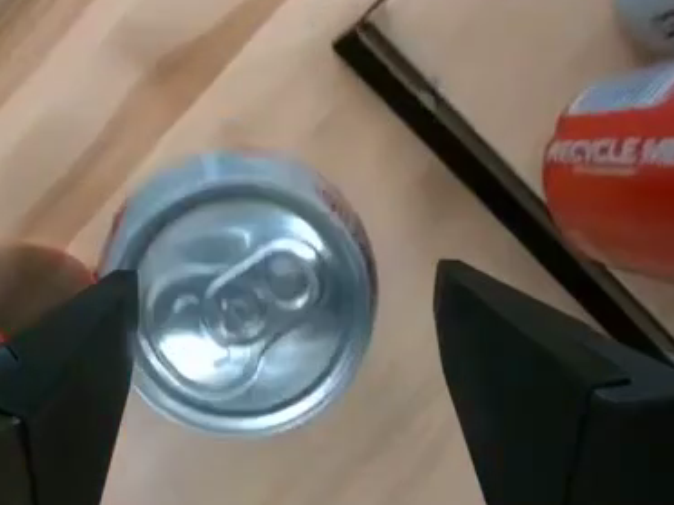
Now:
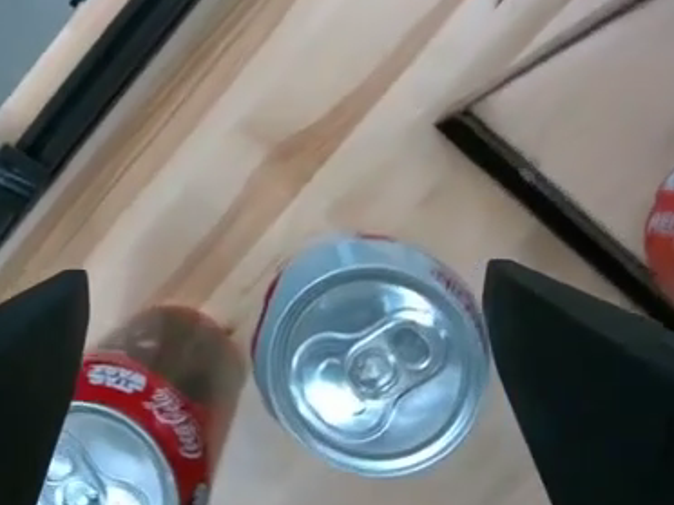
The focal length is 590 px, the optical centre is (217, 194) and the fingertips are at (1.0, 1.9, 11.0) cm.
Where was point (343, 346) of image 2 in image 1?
[204, 282]
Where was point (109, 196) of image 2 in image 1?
out of view
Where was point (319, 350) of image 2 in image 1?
[175, 287]
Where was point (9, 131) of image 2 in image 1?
out of view
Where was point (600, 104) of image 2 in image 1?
[506, 21]
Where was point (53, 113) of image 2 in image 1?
out of view
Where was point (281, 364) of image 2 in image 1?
[127, 304]
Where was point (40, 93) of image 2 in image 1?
out of view
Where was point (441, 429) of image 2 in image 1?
[317, 379]
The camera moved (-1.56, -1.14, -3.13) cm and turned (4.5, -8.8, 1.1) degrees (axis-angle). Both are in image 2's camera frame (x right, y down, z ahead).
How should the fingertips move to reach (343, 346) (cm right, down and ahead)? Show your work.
Match in image 1: (204, 282)
Lens distortion: small
Corrected for the turn = (204, 282) rotated by (-4.5, 8.8, -1.1) degrees = (298, 330)
Parallax in x = 298 - 343 = -45 px
Pixels from centre = 298 - 217 = 81 px
Depth = (focal length · move right - pixels from centre · move ahead) / parallax = (590 · (-1.56) - 81 · (-3.13)) / (-45) = (-920.4 - (-253.53)) / (-45) = -666.87 / (-45) = 14.8 cm
Right of the camera = (x - centre x) · depth / focal length = (343 - 217) · 14.8 / 590 = 3.2 cm
Down from the camera = (y - centre y) · depth / focal length = (346 - 194) · 14.8 / 590 = 3.8 cm
Offset = (right, down, depth) - fingertips = (3.2, 3.8, 14.8) - (1.0, 1.9, 11.0) = (2.2, 1.9, 3.8) cm
Between the fingers? no
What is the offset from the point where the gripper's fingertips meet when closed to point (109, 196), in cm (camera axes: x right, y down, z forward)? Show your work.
Match in image 1: out of view, so can't triangulate
Estimated depth ≈ 27.9 cm
Right of the camera = (x - centre x) · depth / focal length = (109 - 217) · 27.9 / 590 = -5.1 cm
Down from the camera = (y - centre y) · depth / focal length = (196 - 194) · 27.9 / 590 = 0.1 cm
Offset = (right, down, depth) - fingertips = (-5.1, 0.1, 27.9) - (1.0, 1.9, 11.0) = (-6.1, -1.8, 16.9) cm
Between the fingers? no
